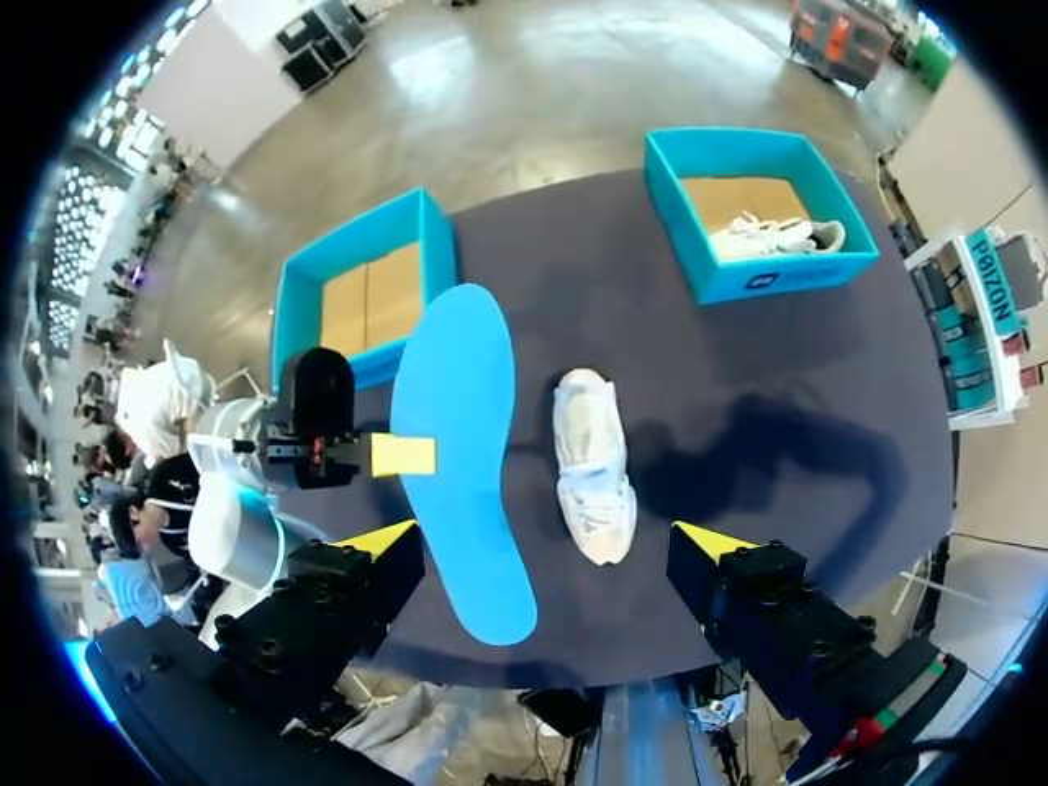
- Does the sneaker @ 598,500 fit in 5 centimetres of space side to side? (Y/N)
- N
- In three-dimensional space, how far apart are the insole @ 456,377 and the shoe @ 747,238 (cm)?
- around 51.4 centimetres
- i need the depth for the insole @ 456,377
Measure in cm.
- around 21.0 centimetres
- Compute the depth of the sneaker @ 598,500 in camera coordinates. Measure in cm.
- around 42.9 centimetres
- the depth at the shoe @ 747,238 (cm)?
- around 44.6 centimetres
